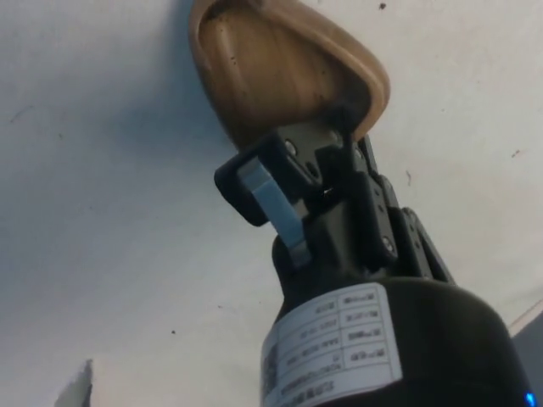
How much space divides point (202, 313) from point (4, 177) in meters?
0.175

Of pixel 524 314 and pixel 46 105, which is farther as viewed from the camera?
pixel 524 314

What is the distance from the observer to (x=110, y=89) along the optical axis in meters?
0.245

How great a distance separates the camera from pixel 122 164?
27.6 centimetres

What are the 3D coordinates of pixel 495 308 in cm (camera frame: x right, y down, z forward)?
(21.4, 9.2, 49.9)

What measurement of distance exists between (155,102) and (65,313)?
173 millimetres

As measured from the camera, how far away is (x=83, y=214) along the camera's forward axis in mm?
293

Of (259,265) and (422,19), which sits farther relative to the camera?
(259,265)

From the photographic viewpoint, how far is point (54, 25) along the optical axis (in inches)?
8.58

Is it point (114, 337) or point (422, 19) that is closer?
point (422, 19)

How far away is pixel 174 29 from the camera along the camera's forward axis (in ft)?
0.762

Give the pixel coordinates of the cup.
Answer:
[271, 67]

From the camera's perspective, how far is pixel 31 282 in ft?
1.049

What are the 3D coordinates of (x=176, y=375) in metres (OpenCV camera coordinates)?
(-0.081, 0.137, 0.437)

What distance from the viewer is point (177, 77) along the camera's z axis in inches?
9.81

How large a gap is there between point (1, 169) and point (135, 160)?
0.064m

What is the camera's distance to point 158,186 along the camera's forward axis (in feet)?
0.961

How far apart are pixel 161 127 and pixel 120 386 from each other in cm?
25.5
